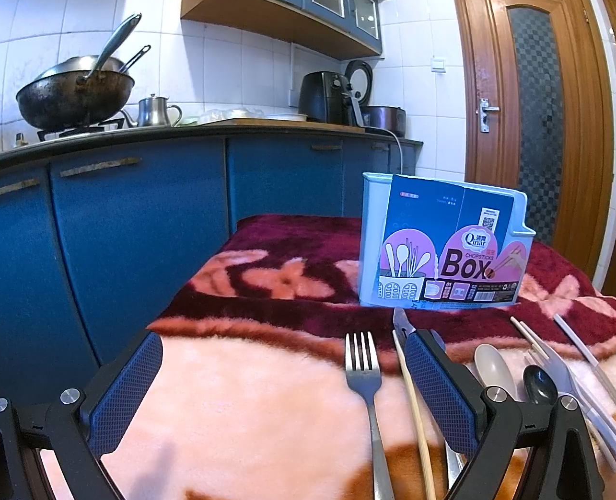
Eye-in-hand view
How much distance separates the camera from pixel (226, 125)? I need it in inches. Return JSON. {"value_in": 22.5}
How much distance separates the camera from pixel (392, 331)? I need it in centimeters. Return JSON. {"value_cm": 22.5}
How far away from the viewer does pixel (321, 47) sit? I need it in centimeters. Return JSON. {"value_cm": 134.5}
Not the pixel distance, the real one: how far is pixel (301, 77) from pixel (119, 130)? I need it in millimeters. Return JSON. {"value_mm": 1238}
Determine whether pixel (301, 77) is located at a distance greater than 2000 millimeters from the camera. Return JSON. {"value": false}
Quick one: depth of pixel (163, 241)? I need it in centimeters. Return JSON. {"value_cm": 54.2}
